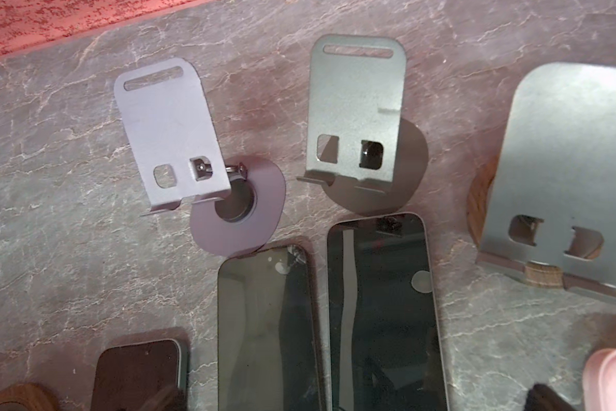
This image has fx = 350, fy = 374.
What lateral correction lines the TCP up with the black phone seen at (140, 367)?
left: 0.146 m
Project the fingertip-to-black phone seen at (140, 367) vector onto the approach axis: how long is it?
roughly 0.114 m
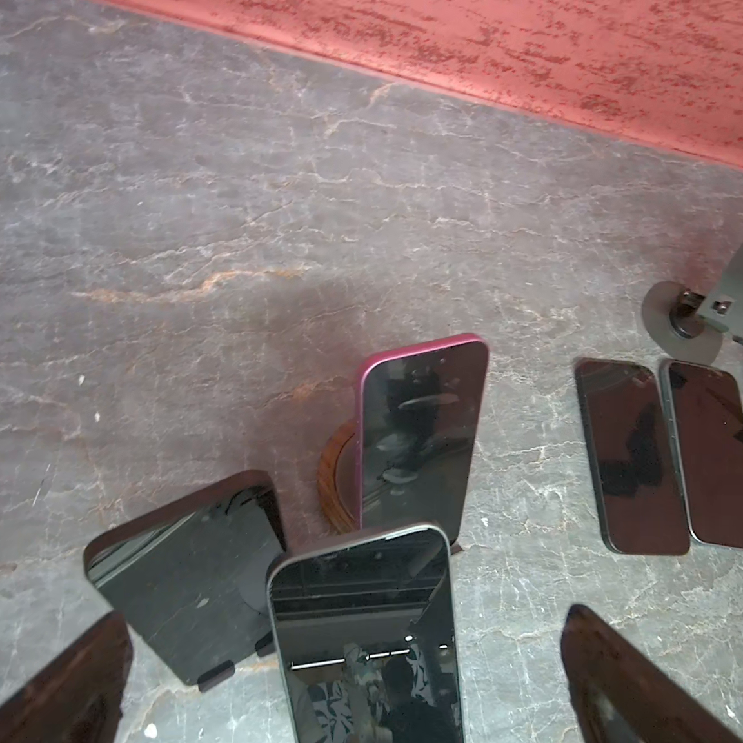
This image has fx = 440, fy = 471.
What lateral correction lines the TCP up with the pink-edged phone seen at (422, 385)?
right: 0.039 m
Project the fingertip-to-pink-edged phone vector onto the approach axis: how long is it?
roughly 0.126 m
